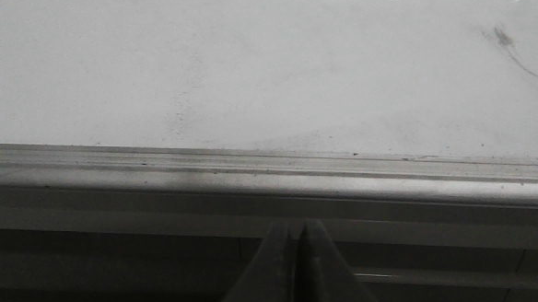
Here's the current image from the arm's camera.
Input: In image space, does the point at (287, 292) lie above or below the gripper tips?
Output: Below
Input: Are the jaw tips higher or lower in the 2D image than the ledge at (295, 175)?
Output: Lower
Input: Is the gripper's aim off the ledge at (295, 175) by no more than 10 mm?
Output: No
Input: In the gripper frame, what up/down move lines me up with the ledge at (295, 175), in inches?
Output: 1 down
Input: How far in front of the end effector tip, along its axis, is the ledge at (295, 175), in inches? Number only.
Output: 4
